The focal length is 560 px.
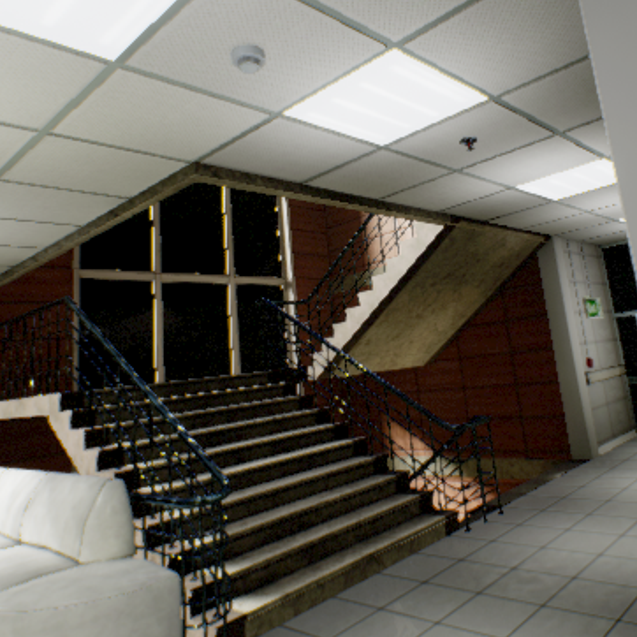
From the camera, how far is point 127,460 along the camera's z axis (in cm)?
555

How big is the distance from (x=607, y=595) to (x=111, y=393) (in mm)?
4928

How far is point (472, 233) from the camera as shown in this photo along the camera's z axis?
22.8 ft

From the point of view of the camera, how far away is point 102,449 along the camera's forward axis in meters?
5.40

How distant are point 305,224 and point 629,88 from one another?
393 inches

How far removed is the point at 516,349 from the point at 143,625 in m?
6.66

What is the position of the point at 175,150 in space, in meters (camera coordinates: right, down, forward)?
(-0.98, -1.20, 4.00)

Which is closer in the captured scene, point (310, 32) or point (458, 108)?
point (310, 32)

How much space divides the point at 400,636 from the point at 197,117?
3485mm

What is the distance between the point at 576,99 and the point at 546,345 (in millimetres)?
5519

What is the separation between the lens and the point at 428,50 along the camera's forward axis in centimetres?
281

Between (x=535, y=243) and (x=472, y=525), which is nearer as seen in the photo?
(x=472, y=525)

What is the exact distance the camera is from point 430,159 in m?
4.49

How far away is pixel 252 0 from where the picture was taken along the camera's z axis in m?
2.37

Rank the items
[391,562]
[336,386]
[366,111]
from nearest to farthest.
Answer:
[366,111], [391,562], [336,386]

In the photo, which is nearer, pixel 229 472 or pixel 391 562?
pixel 391 562

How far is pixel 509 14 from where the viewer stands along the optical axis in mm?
2508

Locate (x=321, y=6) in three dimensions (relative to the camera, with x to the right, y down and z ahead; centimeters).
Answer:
(1, -144, 243)

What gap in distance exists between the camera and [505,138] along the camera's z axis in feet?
13.5

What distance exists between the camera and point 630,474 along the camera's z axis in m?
6.79

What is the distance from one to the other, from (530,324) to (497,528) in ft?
12.7

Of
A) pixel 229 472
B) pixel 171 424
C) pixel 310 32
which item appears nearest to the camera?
pixel 310 32

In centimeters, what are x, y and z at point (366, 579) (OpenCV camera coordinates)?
(44, 205, 486)
